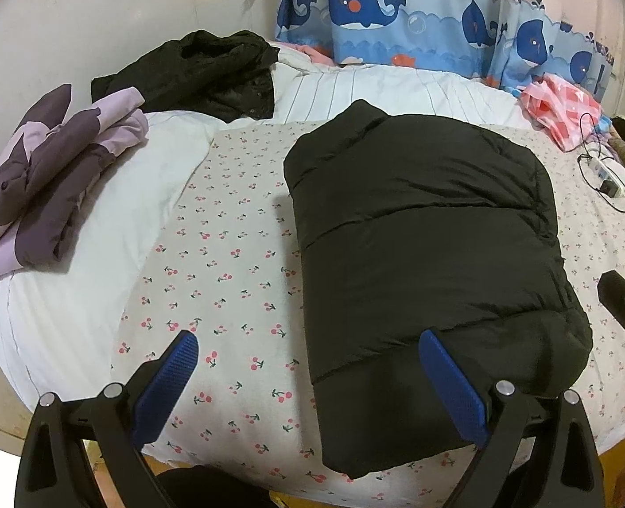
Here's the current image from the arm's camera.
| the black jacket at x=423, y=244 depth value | 17.9 centimeters |
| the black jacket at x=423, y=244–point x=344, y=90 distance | 72.5 centimeters |
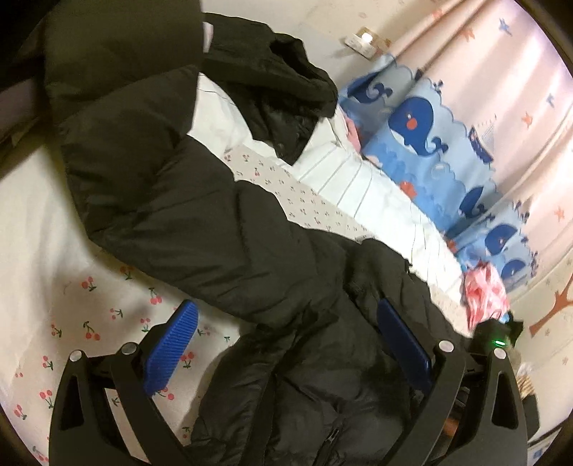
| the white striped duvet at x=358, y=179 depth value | 65.5 centimeters |
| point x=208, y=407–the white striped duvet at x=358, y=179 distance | 68.1 centimeters |
